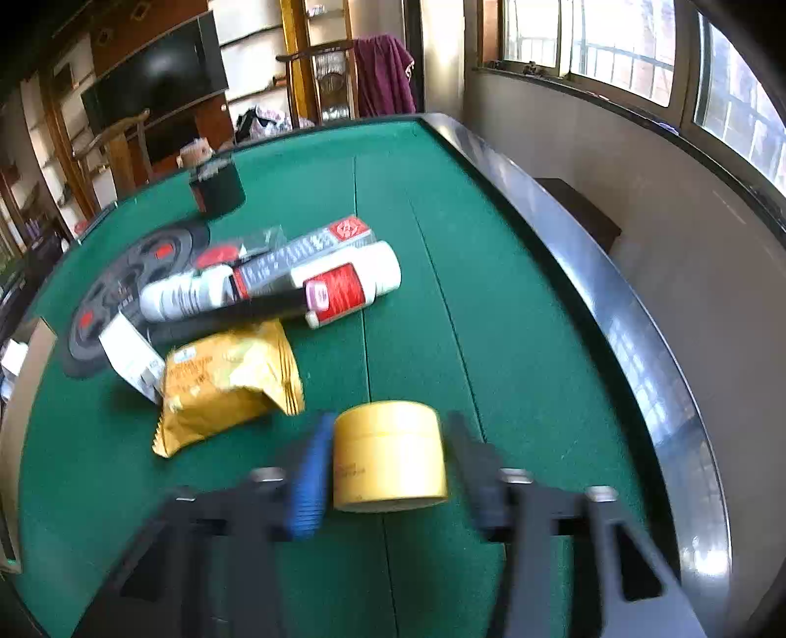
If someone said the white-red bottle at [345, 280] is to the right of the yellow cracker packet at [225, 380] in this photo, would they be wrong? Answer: No.
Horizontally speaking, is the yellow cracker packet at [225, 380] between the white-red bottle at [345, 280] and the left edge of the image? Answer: Yes.
